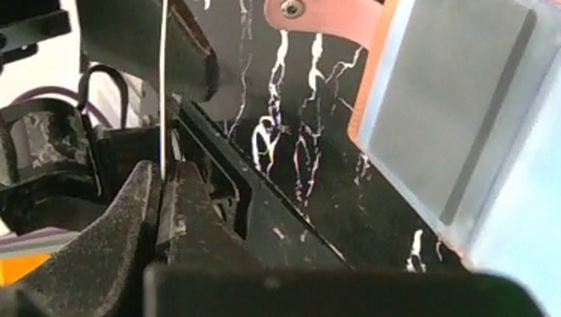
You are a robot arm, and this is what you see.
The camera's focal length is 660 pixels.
Operator: I need to know which is nearer the camera, pixel <150, 115> or the dark card @ <448, 91>.
Robot: dark card @ <448, 91>
Operator: Camera-wise, pixel <426, 6> or pixel <527, 36>, which is closer?
Robot: pixel <527, 36>
Operator: Which one's further back, pixel <349, 171> or pixel <26, 200>?
Robot: pixel <26, 200>
Operator: Which one is less deep in the scene, pixel <416, 201> or pixel <367, 163>?
Robot: pixel <416, 201>
